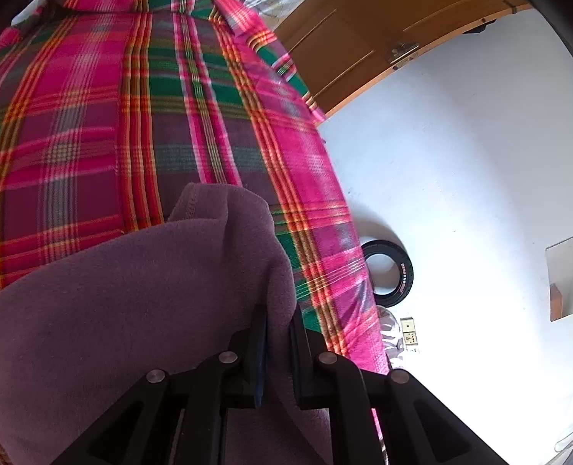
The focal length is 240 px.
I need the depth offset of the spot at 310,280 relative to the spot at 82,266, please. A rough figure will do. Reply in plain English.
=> The range offset of the spot at 310,280 beyond the spot at 82,266 is 14 centimeters.
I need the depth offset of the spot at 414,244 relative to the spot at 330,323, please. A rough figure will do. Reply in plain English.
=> The range offset of the spot at 414,244 beyond the spot at 330,323 is 94 centimeters.
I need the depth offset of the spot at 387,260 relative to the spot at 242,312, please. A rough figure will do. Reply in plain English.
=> The range offset of the spot at 387,260 beyond the spot at 242,312 is 114 centimeters.
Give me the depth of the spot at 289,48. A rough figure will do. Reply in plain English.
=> In camera coordinates, the spot at 289,48 has a depth of 123 centimeters.
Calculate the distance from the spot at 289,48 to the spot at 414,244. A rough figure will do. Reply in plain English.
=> Measured point to point, the spot at 289,48 and the spot at 414,244 are 148 centimeters apart.
